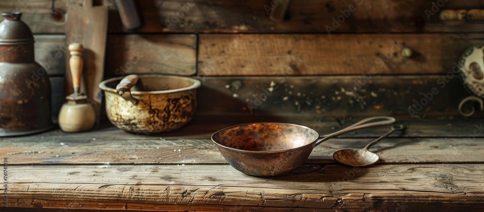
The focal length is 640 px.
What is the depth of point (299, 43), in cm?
150.1
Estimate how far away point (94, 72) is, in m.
1.467
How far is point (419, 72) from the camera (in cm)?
151.6
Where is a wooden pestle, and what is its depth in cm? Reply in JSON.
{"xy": [76, 101], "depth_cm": 140.3}
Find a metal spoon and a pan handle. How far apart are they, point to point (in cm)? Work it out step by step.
Metal spoon: at (362, 153), depth ≈ 127.2 cm
Pan handle: at (359, 127), depth ≈ 132.4 cm
Difference across the image ≈ 4.9 cm
Depth difference = 132.4 − 127.2 = 5.2 cm
Distance = √(difference across the image² + depth difference²) = √(4.9² + 5.2²) = 7.1 cm
